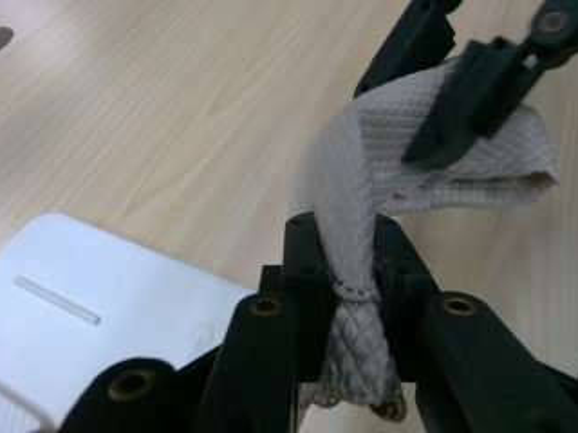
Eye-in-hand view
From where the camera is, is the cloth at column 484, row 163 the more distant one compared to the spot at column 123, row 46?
No

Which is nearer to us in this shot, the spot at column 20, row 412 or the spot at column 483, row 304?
The spot at column 483, row 304 is closer to the camera.

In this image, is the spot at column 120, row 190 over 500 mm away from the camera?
No

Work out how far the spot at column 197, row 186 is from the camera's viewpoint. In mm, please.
230 mm.

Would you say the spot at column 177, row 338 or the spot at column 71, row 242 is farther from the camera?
It would be the spot at column 71, row 242.

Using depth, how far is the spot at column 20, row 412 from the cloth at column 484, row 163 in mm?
About 192 mm apart.

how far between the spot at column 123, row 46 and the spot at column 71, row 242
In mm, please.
I get 198 mm.

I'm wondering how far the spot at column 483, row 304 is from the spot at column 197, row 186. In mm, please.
The distance is about 185 mm.

